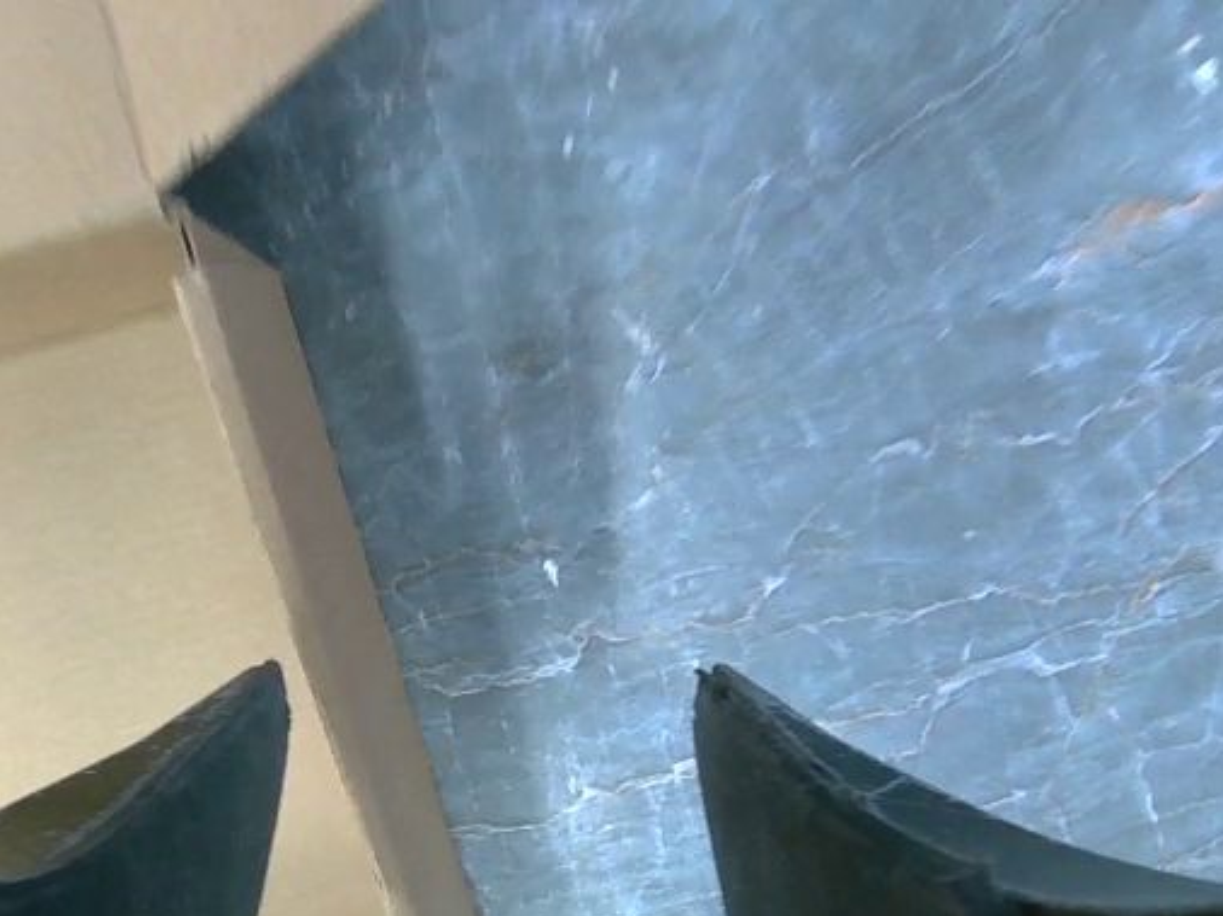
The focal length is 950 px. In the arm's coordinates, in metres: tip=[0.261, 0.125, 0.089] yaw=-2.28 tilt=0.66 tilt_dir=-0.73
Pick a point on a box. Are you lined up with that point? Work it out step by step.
Box: at (35, 496)
Where the gripper would land, going straight down: (484, 584)
Offset right in the picture ≈ -0.100 m
Offset up in the picture ≈ 0.022 m
Picture right, in the arm's axes = (cos(yaw), sin(yaw)) = (cos(-2.28), sin(-2.28)) = (-0.651, -0.759)
Picture up, in the arm's axes = (-sin(yaw), cos(yaw)) = (0.759, -0.651)
Move = offset right * picture right + offset up * picture up = -0.100 * (-0.651, -0.759) + 0.022 * (0.759, -0.651) = (0.082, 0.062) m
New position = tip + move = (0.261, 0.125) + (0.082, 0.062) = (0.343, 0.187) m
Distance to move = sqrt(0.082^2 + 0.062^2) = 0.103 m
Lined up (within 0.02 m)? 0.103 >= 0.02, so no
